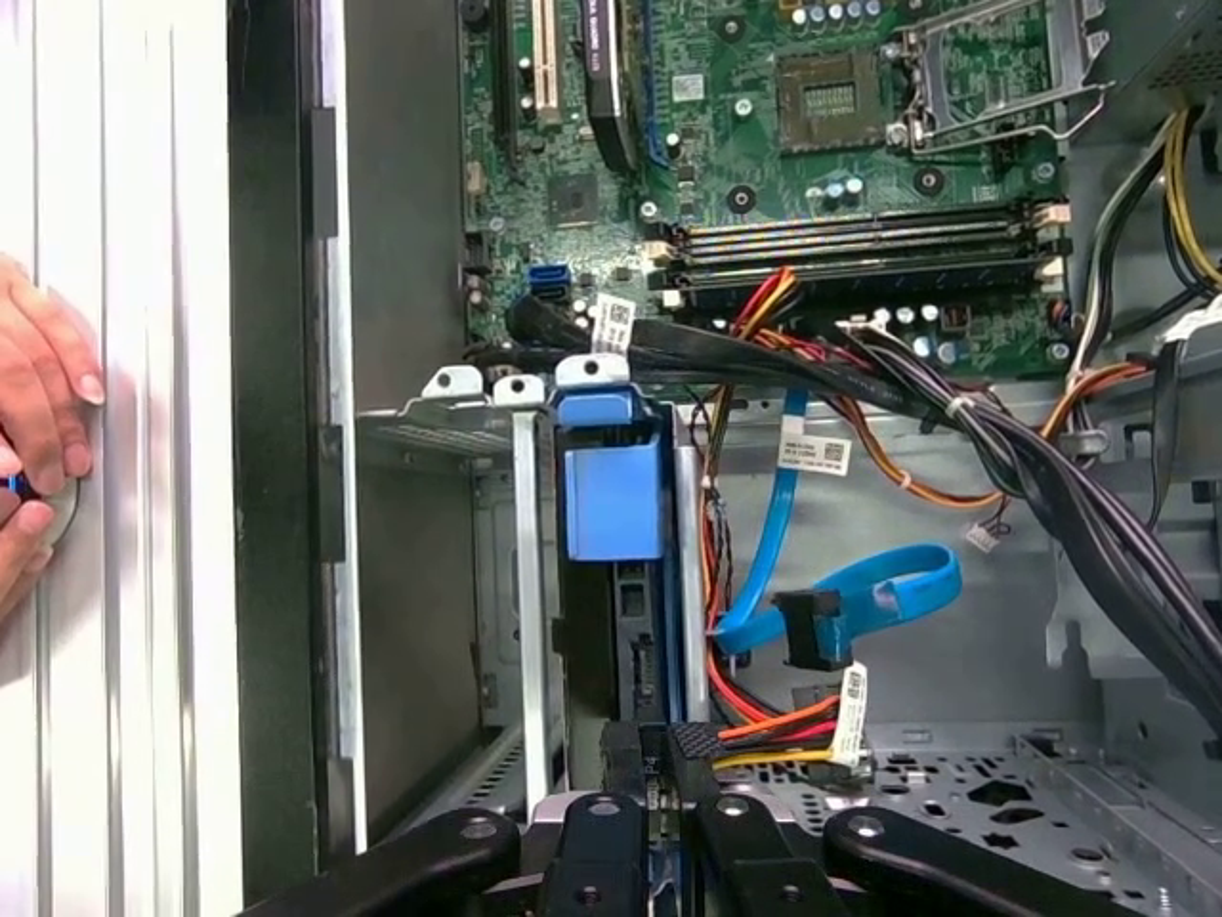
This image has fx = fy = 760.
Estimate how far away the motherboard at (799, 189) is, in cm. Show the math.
True size ~ 24.4 cm
Edges: (464, 189), (1062, 189)
Size in pixels = 1062 - 464 = 598 px
Depth = focal length * true size / size in pixels = 760 * 24.4 / 598 = 31.0 cm
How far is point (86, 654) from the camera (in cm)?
37.2
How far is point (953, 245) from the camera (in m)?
0.292
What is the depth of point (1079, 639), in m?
0.256
